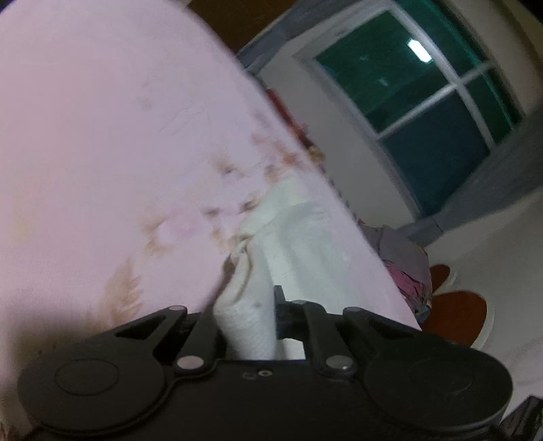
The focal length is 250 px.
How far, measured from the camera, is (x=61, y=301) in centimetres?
7.3

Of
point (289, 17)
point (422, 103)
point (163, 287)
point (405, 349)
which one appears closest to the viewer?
point (405, 349)

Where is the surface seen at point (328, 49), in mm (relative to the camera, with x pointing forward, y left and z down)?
(1528, -472, -1385)

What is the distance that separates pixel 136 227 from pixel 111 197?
22 millimetres

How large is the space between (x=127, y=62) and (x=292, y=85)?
5.910ft

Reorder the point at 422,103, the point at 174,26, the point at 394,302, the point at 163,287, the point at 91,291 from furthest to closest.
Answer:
the point at 422,103
the point at 394,302
the point at 174,26
the point at 163,287
the point at 91,291

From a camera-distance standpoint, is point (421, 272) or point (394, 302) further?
point (421, 272)

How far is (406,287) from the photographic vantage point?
129.9 centimetres

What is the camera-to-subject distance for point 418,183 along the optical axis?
5.640 feet

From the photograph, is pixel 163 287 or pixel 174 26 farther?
pixel 174 26

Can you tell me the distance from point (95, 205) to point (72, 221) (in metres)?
0.02

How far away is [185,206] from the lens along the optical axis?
161mm

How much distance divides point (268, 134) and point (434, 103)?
1.88 m

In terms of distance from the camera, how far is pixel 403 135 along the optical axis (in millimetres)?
1626

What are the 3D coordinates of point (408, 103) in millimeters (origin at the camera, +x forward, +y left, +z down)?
(1519, -1079, -963)

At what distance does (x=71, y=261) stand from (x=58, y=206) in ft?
0.09

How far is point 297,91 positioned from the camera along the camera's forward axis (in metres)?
1.69

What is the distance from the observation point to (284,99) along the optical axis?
1.74 meters

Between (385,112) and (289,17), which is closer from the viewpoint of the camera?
(289,17)

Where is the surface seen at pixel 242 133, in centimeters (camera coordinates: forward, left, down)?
(29.4, 3.0, -11.9)

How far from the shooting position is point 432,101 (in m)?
1.44

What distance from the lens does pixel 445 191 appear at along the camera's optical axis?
1.66m

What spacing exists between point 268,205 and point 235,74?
0.31 m
